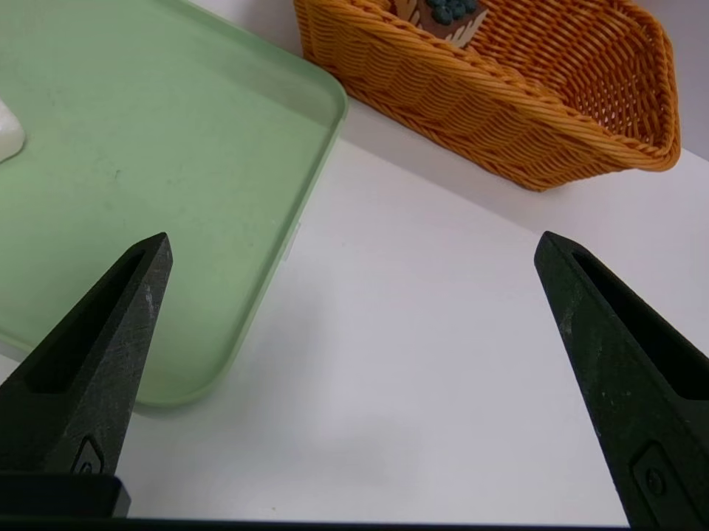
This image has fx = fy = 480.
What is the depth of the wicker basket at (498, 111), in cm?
33.9
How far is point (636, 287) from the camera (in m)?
0.367
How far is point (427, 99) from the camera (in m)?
0.335
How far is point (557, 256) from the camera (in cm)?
11.2
